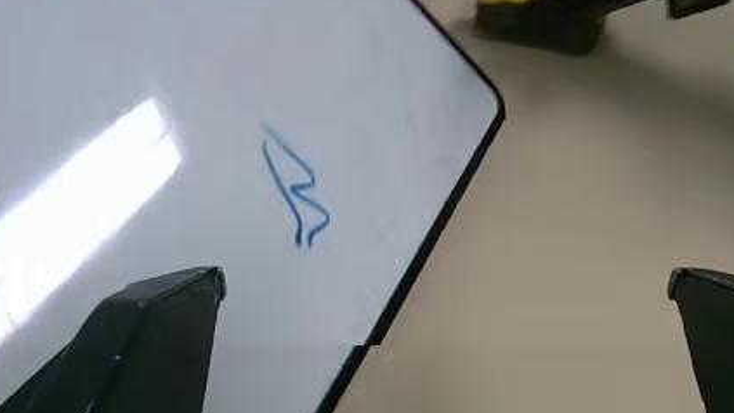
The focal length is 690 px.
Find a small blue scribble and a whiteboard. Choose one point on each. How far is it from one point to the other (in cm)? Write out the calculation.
Small blue scribble: pixel (292, 193), depth ≈ 20.7 cm
Whiteboard: pixel (129, 65), depth ≈ 18.9 cm
Gap across the image ≈ 5.5 cm
Depth gap = 20.7 - 18.9 = 1.8 cm
Straight-line distance = √(gap across the image² + depth gap²) = √(5.5² + 1.8²) = 5.8 cm
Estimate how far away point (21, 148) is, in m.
0.162
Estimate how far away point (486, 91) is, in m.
0.293
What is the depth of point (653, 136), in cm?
31.9
